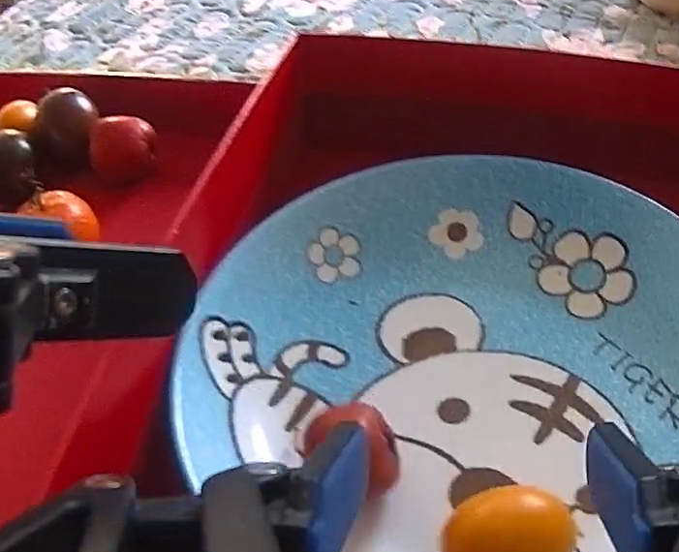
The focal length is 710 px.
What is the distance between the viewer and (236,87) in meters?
0.35

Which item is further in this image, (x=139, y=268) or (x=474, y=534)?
(x=474, y=534)

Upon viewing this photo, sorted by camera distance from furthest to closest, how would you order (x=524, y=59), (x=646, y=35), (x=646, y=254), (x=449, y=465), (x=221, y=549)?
1. (x=646, y=35)
2. (x=524, y=59)
3. (x=646, y=254)
4. (x=449, y=465)
5. (x=221, y=549)

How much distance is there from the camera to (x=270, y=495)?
0.10 m

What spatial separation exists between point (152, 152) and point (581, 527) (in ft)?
0.84

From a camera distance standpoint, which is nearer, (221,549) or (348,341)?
(221,549)

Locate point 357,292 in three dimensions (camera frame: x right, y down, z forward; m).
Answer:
(0.007, 0.006, 0.277)

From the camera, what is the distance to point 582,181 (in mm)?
275

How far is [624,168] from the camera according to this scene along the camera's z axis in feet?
1.02

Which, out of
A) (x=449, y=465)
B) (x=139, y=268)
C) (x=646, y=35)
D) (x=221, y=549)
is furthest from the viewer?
(x=646, y=35)

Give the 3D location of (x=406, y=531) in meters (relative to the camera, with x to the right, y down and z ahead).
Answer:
(0.018, 0.077, 0.207)

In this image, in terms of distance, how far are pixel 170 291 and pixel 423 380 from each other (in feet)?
0.41

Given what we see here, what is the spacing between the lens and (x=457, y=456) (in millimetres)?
225

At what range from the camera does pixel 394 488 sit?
21.9 cm

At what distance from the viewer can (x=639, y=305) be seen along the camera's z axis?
256mm

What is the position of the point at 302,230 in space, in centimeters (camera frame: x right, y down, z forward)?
(-1.4, -1.8, 27.6)

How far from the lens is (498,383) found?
9.63 inches

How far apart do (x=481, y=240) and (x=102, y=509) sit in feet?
0.74

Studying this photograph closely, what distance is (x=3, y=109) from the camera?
0.36 metres

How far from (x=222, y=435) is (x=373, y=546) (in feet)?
0.19

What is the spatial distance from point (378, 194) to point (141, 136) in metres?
0.13

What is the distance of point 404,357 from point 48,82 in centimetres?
26.8

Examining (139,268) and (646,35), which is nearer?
(139,268)
